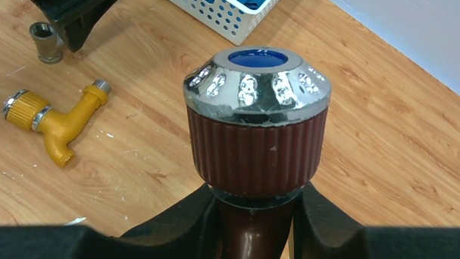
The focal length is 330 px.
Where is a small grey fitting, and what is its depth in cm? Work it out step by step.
Location: (47, 39)
Edges: (41, 22), (55, 62)
Span in the image = sqrt((55 - 41)^2 + (62 - 22)^2) = 42 px
True span: about 4.8 cm
Distance = focal length * true span / span in the image = 330 * 4.8 / 42 = 37.7 cm
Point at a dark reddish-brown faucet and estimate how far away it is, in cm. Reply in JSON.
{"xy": [257, 93], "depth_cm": 7.5}
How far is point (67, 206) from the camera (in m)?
0.337
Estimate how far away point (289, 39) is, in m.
0.576
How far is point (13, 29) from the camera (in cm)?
40.0
